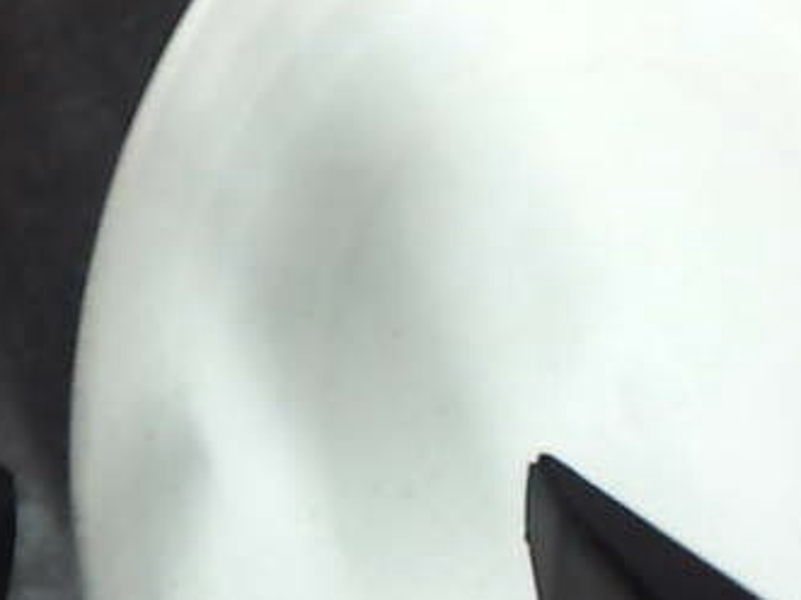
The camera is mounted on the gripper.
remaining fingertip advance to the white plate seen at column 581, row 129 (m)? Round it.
0.08 m
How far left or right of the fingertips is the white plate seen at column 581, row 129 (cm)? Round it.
right: 5 cm
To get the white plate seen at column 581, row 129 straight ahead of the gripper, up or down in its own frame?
up
